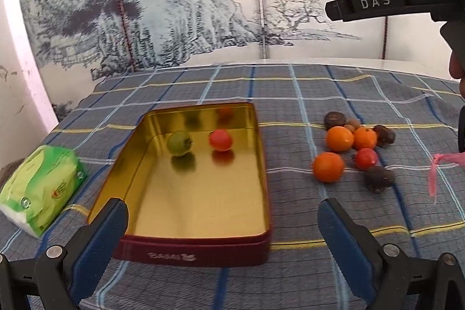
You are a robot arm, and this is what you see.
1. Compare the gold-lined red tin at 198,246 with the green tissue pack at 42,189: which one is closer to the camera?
Should be the gold-lined red tin.
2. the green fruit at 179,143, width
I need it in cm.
I'd estimate 3.6 cm.
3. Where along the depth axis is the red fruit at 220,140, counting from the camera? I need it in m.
About 0.337 m.
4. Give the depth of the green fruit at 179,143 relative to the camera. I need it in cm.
33.1 cm, roughly.
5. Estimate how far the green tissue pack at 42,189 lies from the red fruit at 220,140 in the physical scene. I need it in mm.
Approximately 258 mm.
